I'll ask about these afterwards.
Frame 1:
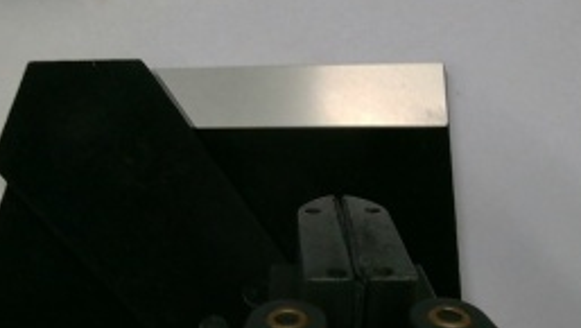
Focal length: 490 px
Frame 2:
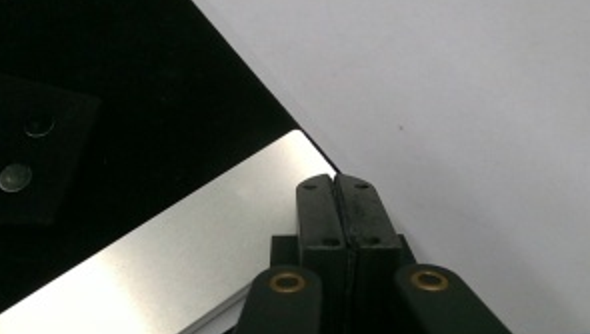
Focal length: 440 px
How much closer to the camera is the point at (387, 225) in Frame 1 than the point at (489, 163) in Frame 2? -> 30 millimeters
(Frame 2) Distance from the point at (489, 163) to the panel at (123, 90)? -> approximately 109 millimeters
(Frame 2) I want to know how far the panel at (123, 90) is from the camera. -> approximately 130 millimeters
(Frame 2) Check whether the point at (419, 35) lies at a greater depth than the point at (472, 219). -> yes
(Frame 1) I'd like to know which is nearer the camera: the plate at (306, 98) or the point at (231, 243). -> the point at (231, 243)
